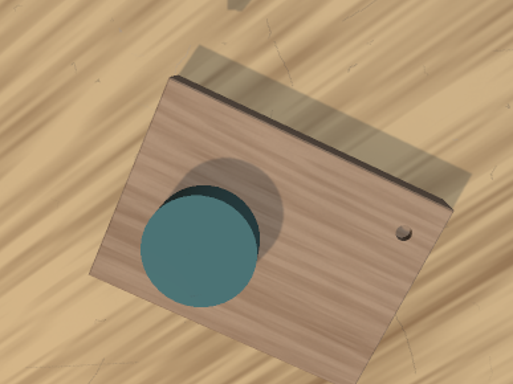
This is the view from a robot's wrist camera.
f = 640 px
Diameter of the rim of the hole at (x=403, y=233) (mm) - 5 millimeters
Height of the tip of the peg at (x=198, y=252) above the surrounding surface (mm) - 14 millimeters
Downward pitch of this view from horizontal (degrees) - 77 degrees
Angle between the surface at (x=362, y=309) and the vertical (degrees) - 90 degrees
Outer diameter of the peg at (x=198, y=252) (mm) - 34 millimeters
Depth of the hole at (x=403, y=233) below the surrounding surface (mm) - 4 millimeters
